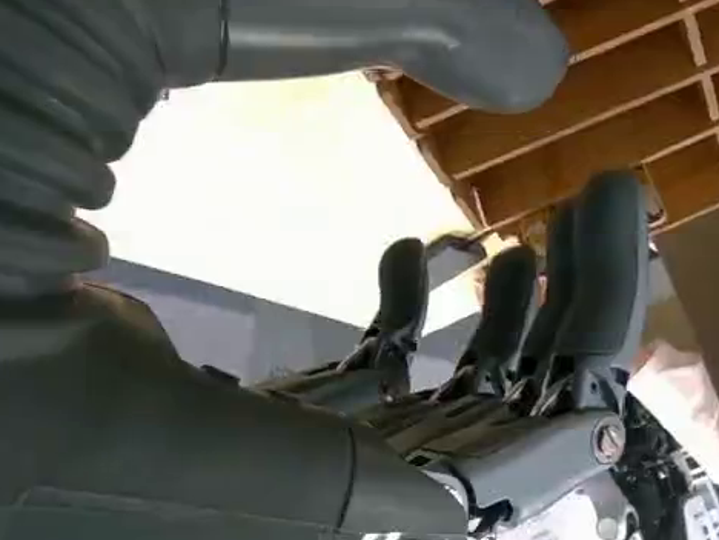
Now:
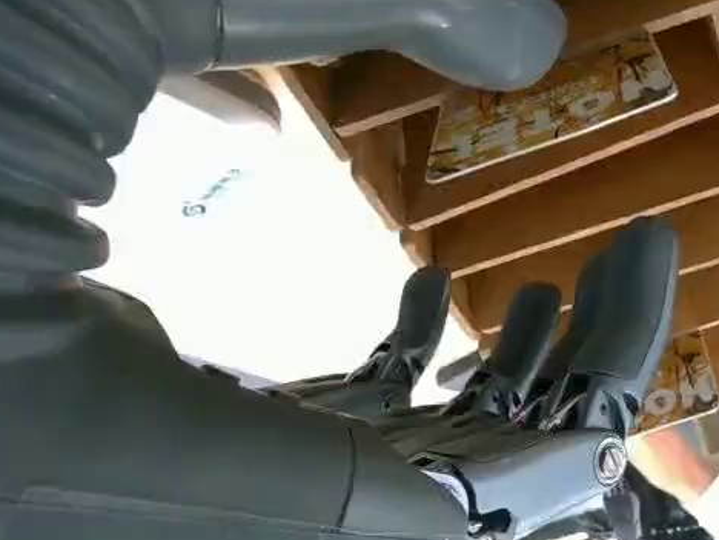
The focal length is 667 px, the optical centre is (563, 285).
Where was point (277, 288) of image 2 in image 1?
[231, 187]
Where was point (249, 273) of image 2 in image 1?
[204, 171]
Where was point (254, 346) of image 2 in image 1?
[209, 255]
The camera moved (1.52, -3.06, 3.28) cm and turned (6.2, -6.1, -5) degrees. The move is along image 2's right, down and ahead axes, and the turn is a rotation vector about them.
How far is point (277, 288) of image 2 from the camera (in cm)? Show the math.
In image 1: (231, 187)
Lens distortion: small
With the camera's turn undone = (231, 187) rotated by (-6.2, 6.1, 5) degrees = (325, 239)
Disparity in y = 239 - 288 = -49 px
Pixels from centre = 239 - 285 = -46 px
Depth = (focal length · move down - pixels from centre · move ahead) / disparity = (667 · (-3.06) - (-46) · 3.28) / (-49) = (-2041.02 - (-150.88)) / (-49) = -1890.14 / (-49) = 38.6 cm
